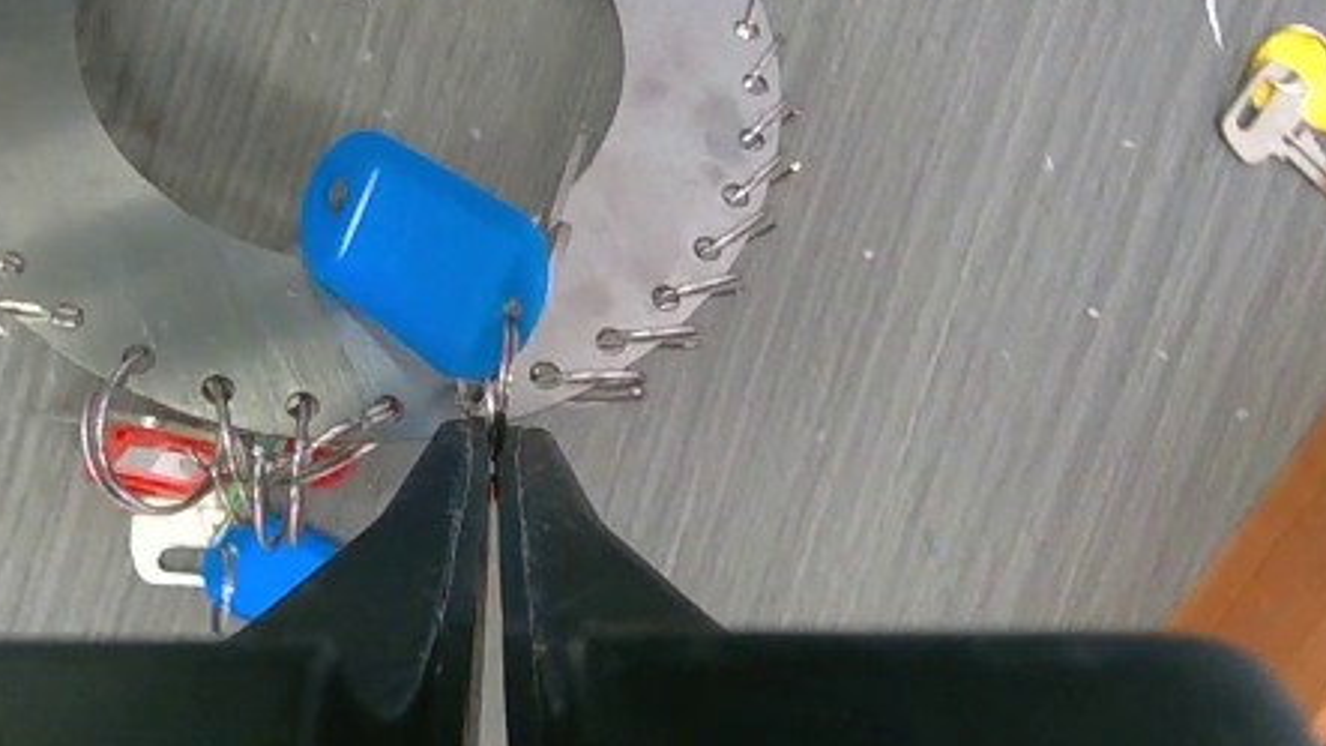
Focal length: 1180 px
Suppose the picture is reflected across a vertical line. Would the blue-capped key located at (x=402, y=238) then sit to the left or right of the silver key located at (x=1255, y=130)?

right

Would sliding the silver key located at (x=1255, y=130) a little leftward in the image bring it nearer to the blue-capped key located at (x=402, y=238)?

yes

